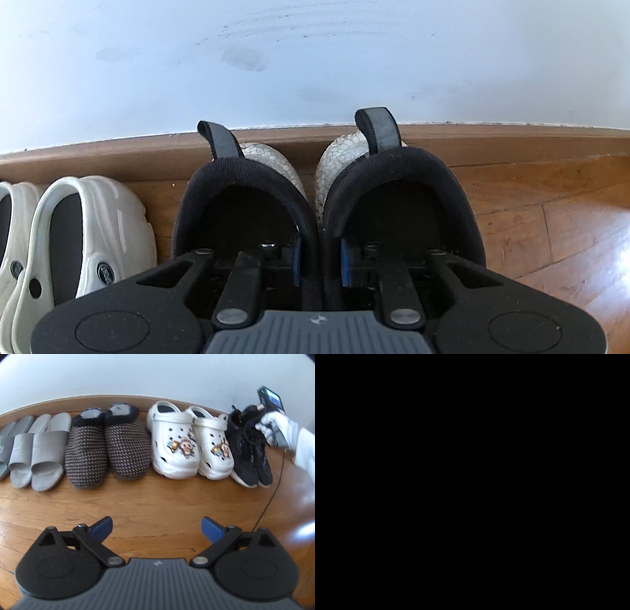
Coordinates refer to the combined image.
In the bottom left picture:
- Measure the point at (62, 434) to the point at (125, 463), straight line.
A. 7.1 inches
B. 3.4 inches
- A
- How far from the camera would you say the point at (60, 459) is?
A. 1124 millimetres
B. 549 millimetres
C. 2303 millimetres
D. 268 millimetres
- D
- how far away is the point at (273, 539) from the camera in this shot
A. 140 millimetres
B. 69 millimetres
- B
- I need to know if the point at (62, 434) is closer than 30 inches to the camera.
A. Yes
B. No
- A
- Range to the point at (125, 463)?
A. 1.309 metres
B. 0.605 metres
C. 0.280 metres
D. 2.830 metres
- C
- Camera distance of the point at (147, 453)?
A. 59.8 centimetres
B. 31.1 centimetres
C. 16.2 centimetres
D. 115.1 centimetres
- B
